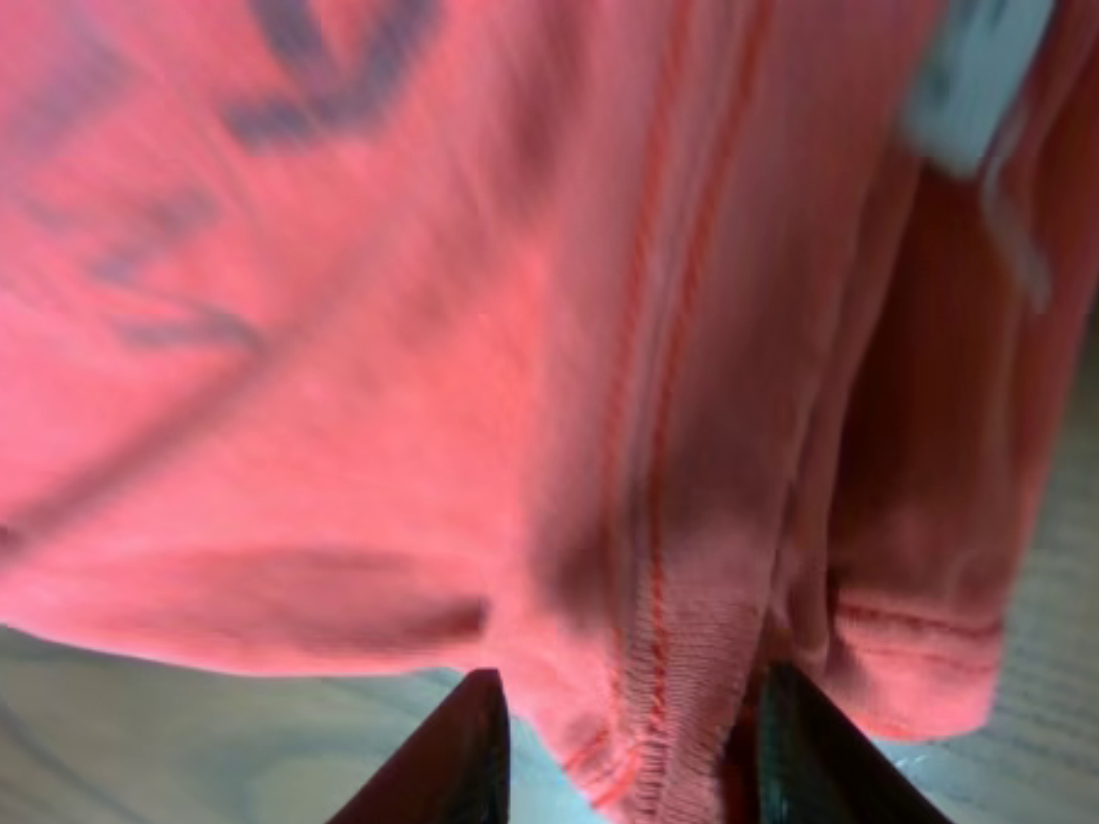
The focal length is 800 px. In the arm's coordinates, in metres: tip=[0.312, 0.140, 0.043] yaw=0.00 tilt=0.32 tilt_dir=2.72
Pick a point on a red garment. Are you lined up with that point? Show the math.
Red garment: pixel (457, 334)
Spot straight below the gripper: (716, 543)
Gap right in the picture ≈ -0.047 m
Gap up in the picture ≈ 0.037 m
Picture right, in the arm's axes = (cos(yaw), sin(yaw)) = (cos(0.00), sin(0.00)) = (1.000, 0.000)
Picture up, in the arm's axes = (-sin(yaw), cos(yaw)) = (0.000, 1.000)
Move = gap right × picture right + gap up × picture up = -0.047 × (1.000, 0.000) + 0.037 × (0.000, 1.000) = (-0.047, 0.037) m
Target = tip + move = (0.312, 0.140) + (-0.047, 0.037) = (0.265, 0.177) m
Length of the move = √((-0.047)² + 0.037²) = 0.060 m
Lined up (within 0.02 m)? 0.060 ≥ 0.02, so no
